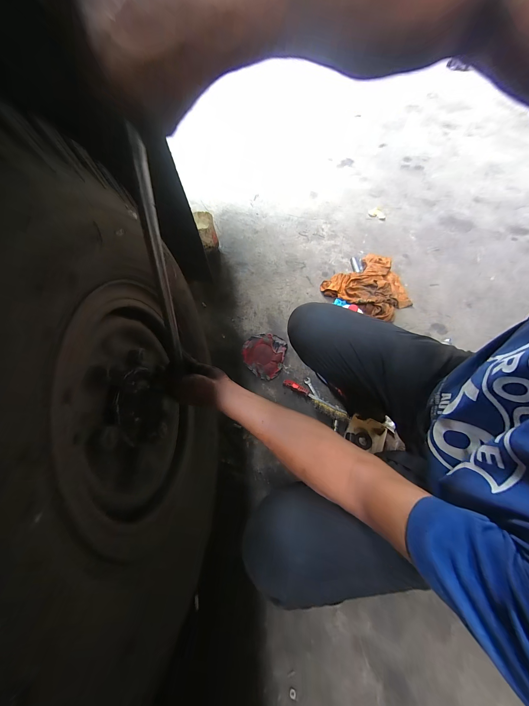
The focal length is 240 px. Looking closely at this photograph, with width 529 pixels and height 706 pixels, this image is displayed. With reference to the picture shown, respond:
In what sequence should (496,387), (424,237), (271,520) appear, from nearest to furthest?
(496,387)
(271,520)
(424,237)

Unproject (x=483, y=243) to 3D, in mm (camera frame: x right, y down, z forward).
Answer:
(1002, -500, 1085)

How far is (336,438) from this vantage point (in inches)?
13.56

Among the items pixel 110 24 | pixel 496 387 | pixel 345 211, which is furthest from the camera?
pixel 345 211

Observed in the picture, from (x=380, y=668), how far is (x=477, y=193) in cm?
189.8

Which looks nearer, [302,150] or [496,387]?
[496,387]

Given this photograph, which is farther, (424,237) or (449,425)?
(424,237)

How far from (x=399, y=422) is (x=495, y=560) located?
0.340 meters

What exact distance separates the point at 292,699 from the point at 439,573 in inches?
25.28

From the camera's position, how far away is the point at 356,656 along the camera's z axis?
531 mm

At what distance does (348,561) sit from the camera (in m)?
0.271

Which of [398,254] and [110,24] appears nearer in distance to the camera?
[110,24]

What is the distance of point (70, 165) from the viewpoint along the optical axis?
266 mm

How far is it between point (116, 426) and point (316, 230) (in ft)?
3.965

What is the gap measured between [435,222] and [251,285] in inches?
37.48

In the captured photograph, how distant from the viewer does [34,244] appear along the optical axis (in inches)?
7.65

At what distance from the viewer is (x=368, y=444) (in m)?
0.728

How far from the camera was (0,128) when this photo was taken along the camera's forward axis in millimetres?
201

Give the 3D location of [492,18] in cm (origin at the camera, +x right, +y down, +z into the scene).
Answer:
(17.4, -25.5, 18.3)

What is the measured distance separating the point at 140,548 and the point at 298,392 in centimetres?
58.5

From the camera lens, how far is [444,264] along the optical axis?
1050mm

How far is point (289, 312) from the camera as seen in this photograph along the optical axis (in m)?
1.002

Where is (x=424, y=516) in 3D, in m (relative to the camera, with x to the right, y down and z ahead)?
(0.143, 0.146, 0.209)
